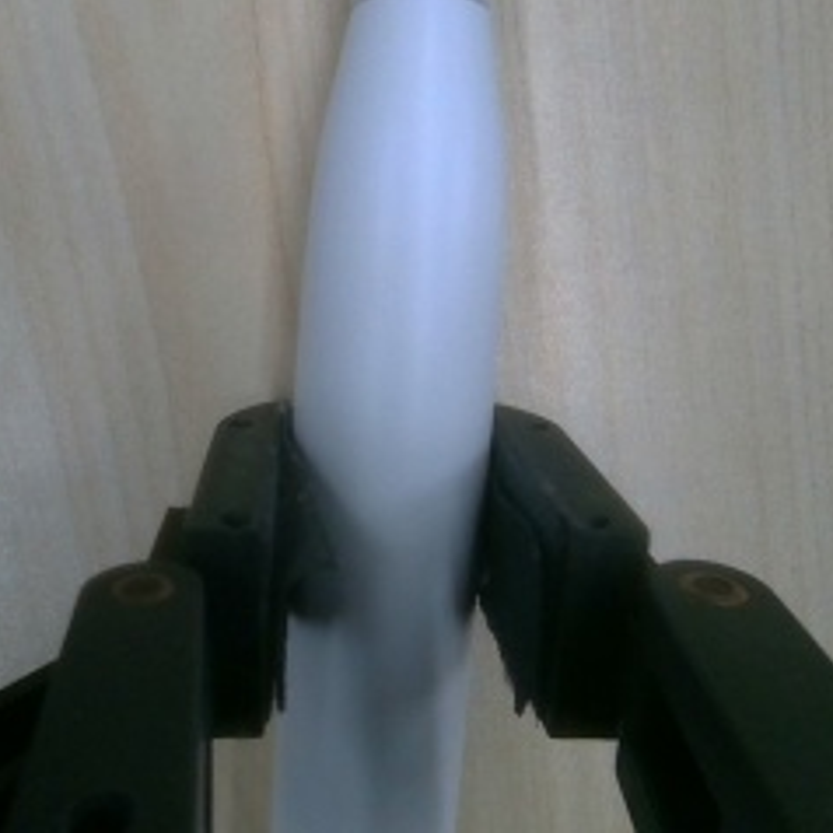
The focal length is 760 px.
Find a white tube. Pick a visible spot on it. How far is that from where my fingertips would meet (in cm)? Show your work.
Where the fingertips would meet: at (370, 457), depth: about 11.2 cm
White tube: at (400, 288), depth: about 8.4 cm
Forward = object depth - fingertip depth = 8.4 - 11.2 = -2.8 cm
Right of the fingertips: about 0.1 cm
Down from the fingertips: about -2.0 cm
Distance = sqrt(forward^2 + right^2 + down^2) = sqrt((-2.8)^2 + 0.1^2 + (-2.0)^2) = 3.4 cm
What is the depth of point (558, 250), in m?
0.12
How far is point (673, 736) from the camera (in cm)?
6.5
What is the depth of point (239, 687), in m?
0.07
